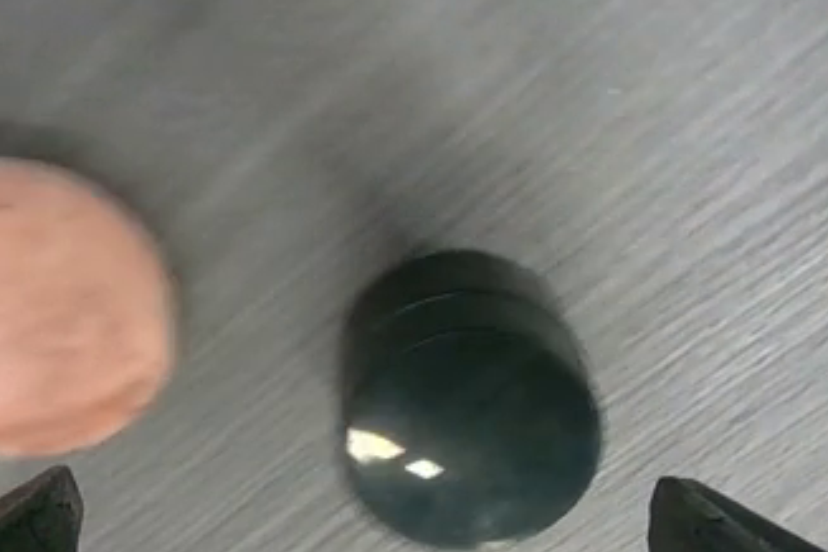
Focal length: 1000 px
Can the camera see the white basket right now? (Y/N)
N
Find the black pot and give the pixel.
(472, 398)
